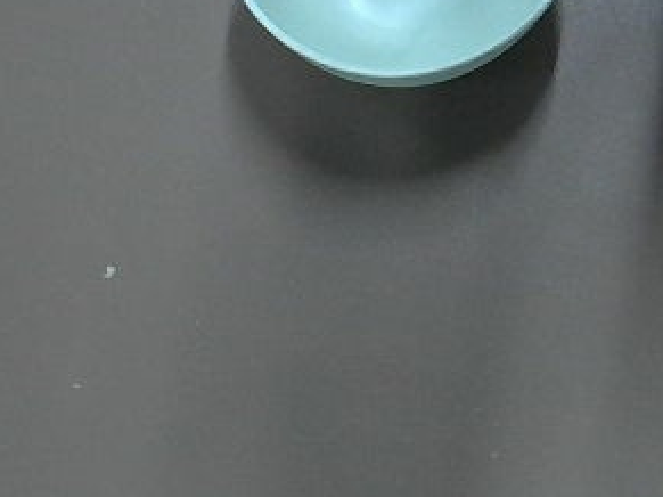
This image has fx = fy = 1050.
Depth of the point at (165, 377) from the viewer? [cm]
I'd estimate 42.6 centimeters.
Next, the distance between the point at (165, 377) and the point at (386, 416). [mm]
My estimate is 91 millimeters.
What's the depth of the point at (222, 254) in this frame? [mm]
Looks like 432 millimeters.
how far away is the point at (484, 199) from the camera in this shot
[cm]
42.1 centimeters or so.
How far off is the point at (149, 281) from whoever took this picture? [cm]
Somewhere near 43.5 centimeters.
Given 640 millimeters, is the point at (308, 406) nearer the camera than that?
yep
